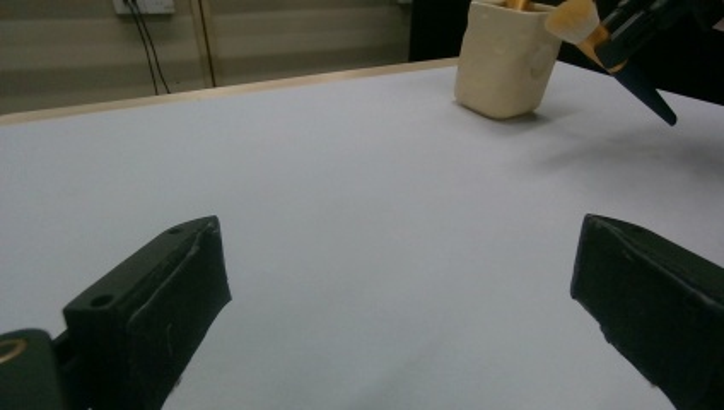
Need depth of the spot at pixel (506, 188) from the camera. approximately 29.5 centimetres
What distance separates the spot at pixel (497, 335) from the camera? approximately 18.4 centimetres
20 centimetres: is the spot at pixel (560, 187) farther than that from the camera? yep
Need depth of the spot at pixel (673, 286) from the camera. approximately 6.6 centimetres
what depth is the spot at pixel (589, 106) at approximately 46.6 centimetres
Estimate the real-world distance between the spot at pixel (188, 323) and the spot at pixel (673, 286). approximately 9.1 centimetres
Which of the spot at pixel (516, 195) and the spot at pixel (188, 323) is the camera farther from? the spot at pixel (516, 195)
